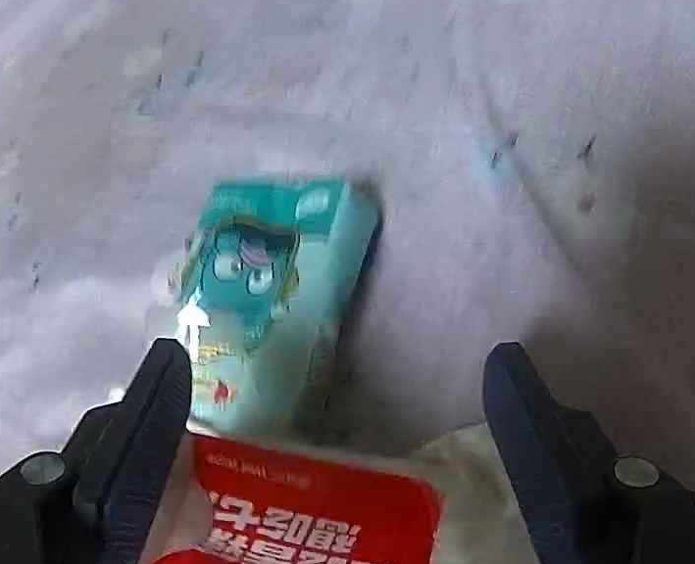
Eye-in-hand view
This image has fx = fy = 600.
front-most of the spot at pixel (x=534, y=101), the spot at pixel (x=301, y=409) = the spot at pixel (x=301, y=409)
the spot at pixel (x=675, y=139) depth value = 14.8 cm
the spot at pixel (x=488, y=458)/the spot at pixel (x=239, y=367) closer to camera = the spot at pixel (x=488, y=458)
